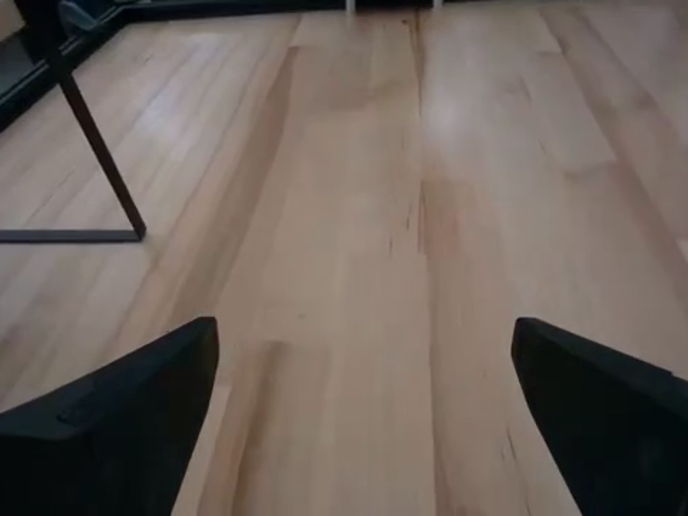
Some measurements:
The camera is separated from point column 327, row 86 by 439 millimetres.
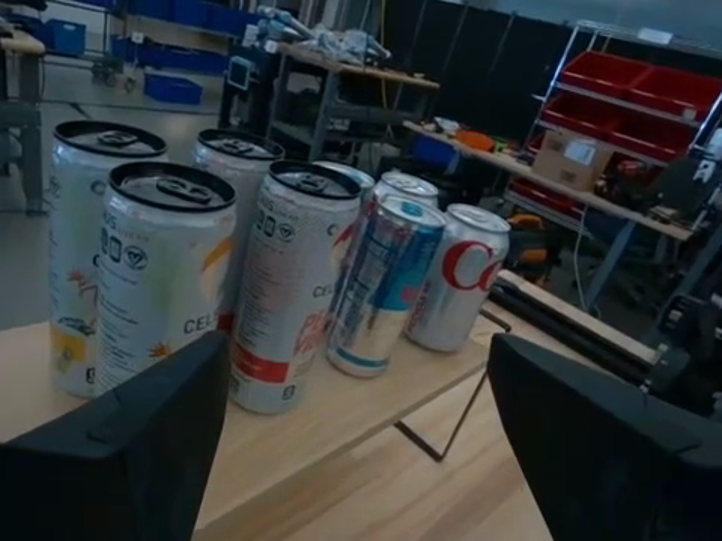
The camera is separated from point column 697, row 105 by 3706 millimetres.
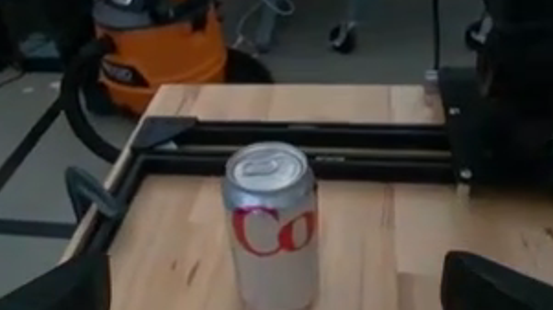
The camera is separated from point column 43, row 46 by 2797 millimetres.
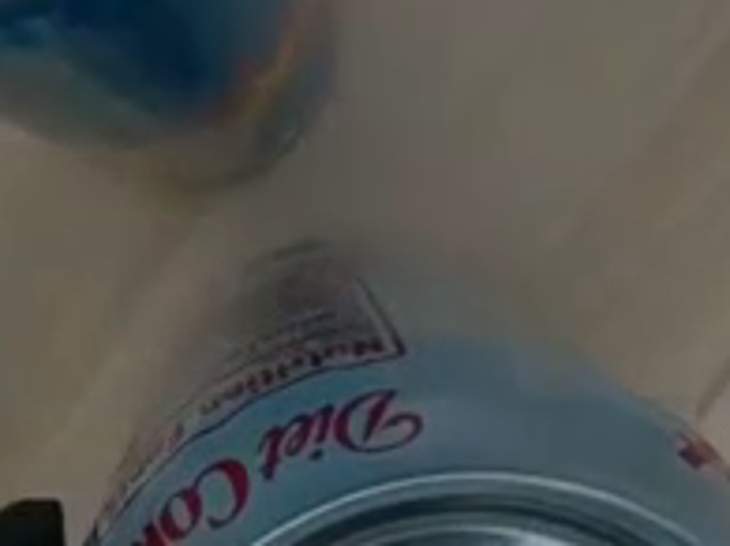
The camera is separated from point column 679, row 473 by 89 millimetres.
